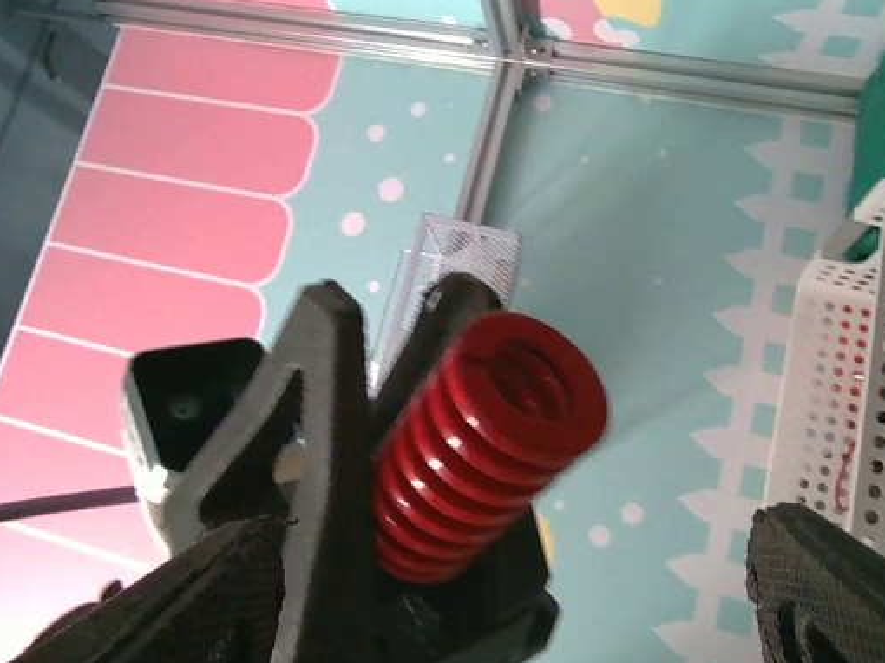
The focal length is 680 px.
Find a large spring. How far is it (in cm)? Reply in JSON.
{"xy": [507, 410], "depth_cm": 11.0}
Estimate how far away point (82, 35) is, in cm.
247.8
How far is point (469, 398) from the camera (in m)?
0.108
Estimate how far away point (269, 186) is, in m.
0.750
